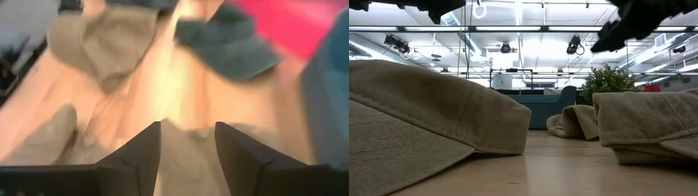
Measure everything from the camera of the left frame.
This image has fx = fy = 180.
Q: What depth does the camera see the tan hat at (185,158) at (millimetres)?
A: Roughly 233 millimetres from the viewpoint.
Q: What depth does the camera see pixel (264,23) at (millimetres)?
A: Roughly 391 millimetres from the viewpoint.
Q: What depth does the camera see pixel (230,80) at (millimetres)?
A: Roughly 329 millimetres from the viewpoint.
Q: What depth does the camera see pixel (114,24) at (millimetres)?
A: Roughly 348 millimetres from the viewpoint.
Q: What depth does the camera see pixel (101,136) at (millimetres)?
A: Roughly 264 millimetres from the viewpoint.
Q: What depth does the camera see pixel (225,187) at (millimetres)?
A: Roughly 226 millimetres from the viewpoint.
